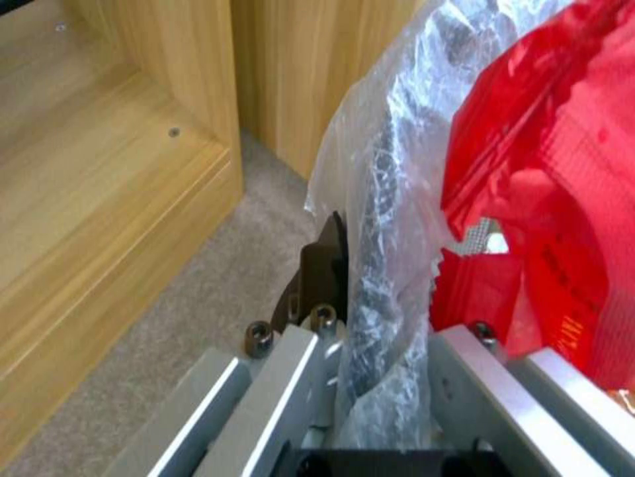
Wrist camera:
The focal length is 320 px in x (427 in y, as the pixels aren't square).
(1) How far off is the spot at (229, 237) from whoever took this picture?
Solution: 47.4 cm
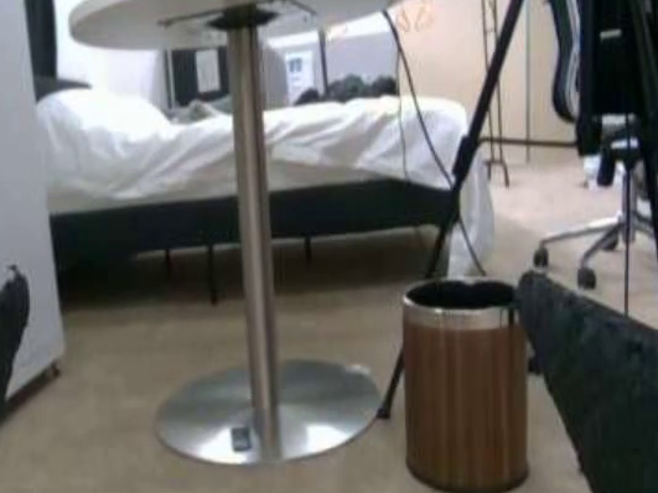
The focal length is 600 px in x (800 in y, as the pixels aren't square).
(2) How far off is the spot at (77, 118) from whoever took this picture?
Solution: 238.9 cm
